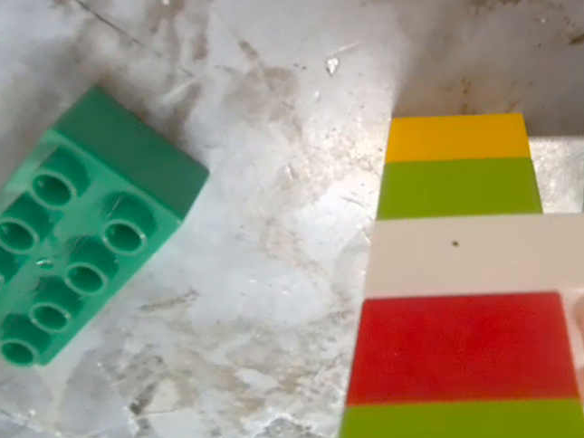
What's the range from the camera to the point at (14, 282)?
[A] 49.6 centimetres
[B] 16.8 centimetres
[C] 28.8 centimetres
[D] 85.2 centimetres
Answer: B
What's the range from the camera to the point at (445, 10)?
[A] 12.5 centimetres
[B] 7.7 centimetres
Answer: A
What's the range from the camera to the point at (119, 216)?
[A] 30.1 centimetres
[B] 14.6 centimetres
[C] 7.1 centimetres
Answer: B
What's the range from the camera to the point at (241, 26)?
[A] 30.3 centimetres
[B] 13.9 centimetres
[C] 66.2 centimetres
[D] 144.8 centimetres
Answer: B
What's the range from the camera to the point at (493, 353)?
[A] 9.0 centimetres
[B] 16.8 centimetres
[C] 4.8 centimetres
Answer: A
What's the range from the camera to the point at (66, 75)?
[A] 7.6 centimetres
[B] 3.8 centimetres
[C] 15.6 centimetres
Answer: C
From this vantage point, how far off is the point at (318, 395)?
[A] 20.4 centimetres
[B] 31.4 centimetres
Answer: A
